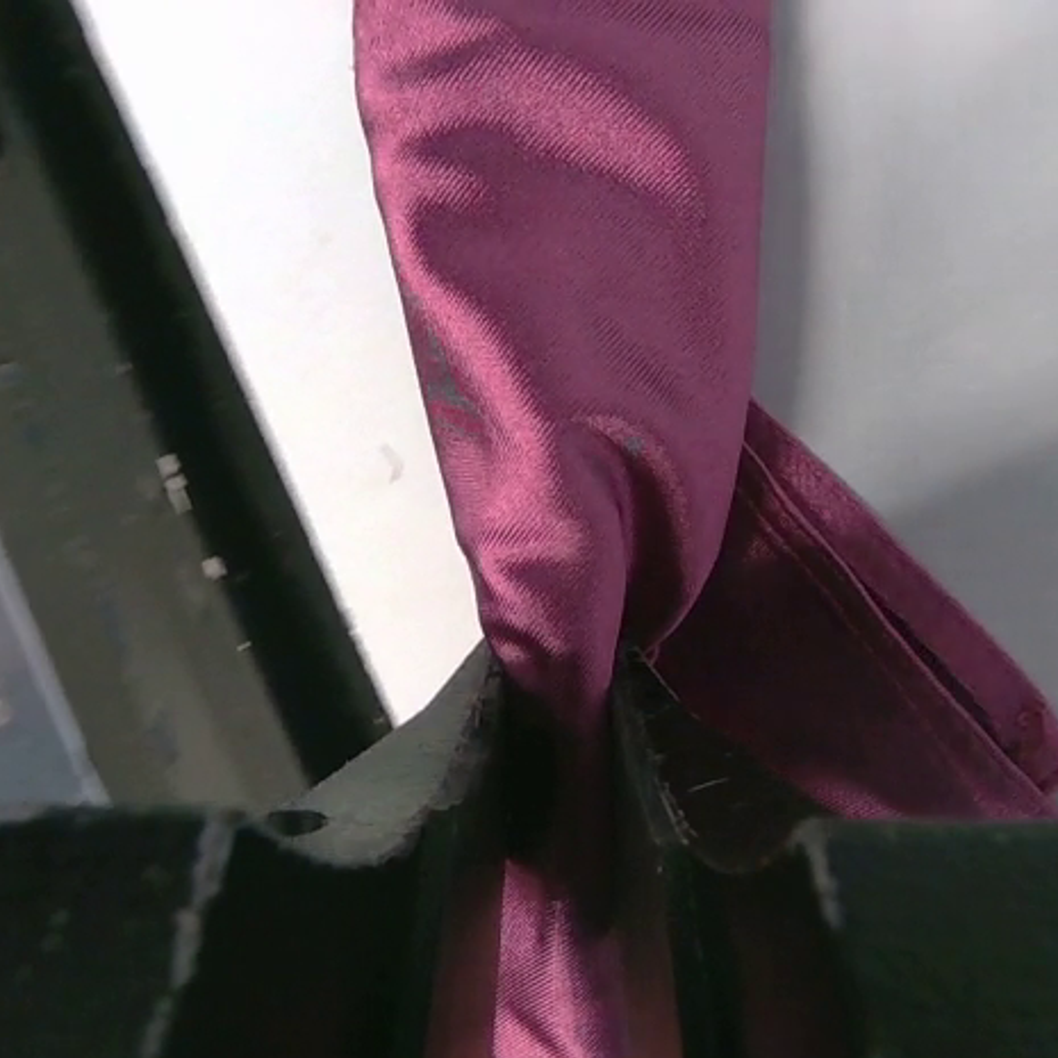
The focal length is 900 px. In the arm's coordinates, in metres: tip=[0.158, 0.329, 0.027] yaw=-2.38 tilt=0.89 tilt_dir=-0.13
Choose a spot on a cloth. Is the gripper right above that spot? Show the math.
Cloth: at (567, 146)
Spot straight below the gripper: (615, 611)
Offset right in the picture ≈ 0.013 m (measured in the arm's xy plane; from this camera angle, the point appears left of the landing spot)
Offset up in the picture ≈ 0.073 m
Picture right, in the arm's axes = (cos(yaw), sin(yaw)) = (cos(-2.38), sin(-2.38)) = (-0.724, -0.690)
Picture up, in the arm's axes = (-sin(yaw), cos(yaw)) = (0.690, -0.724)
Move = offset right × picture right + offset up × picture up = 0.013 × (-0.724, -0.690) + 0.073 × (0.690, -0.724) = (0.041, -0.062) m
New position = tip + move = (0.158, 0.329) + (0.041, -0.062) = (0.199, 0.267) m
Distance to move = √(0.041² + (-0.062)²) = 0.074 m
Lined up (within 0.02 m)? 0.074 ≥ 0.02, so no
